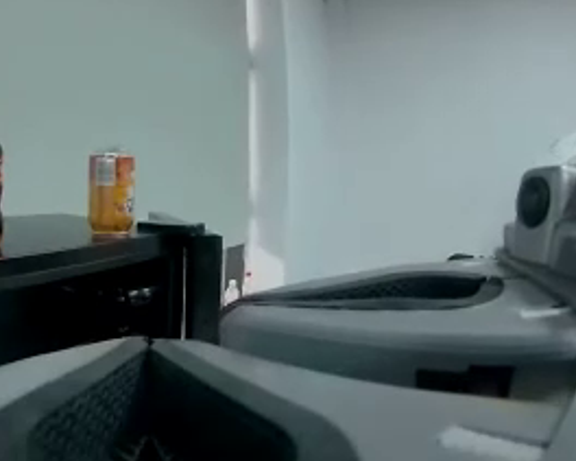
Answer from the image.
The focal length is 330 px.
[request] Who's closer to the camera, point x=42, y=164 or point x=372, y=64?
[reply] point x=42, y=164
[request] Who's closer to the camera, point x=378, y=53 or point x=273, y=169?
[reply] point x=273, y=169
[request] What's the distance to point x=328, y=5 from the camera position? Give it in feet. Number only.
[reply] 8.2
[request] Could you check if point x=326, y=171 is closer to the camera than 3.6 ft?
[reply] No.
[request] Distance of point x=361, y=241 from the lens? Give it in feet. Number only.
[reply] 8.9
